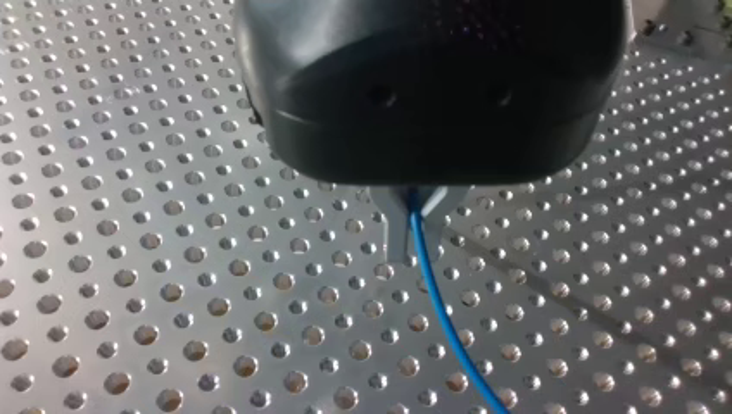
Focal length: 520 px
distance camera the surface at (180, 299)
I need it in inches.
8.4 in.

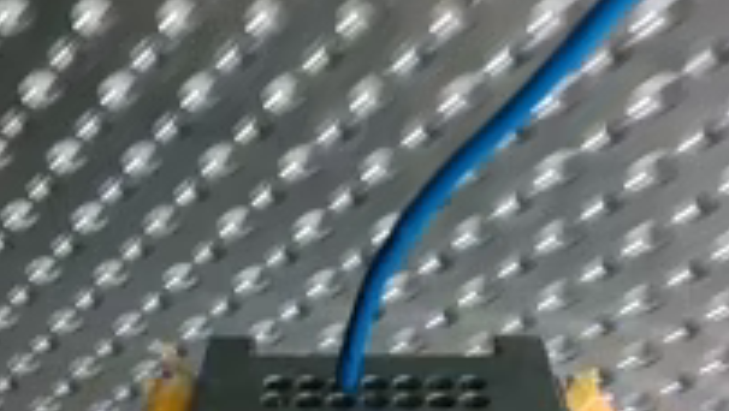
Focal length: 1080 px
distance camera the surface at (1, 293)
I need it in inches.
12.2 in.

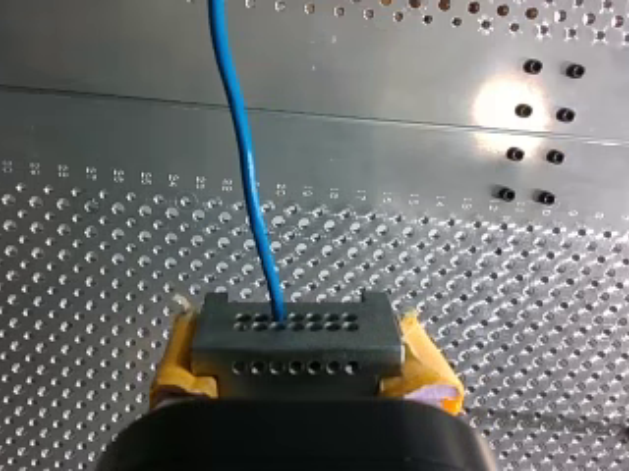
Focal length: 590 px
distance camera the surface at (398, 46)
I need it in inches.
16.4 in.

